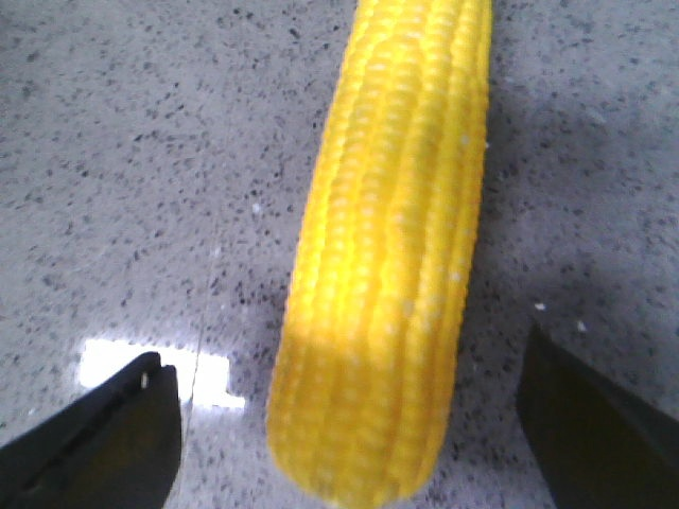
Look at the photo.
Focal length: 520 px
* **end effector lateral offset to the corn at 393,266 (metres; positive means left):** -0.011
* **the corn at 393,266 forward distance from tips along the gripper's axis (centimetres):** 2.2
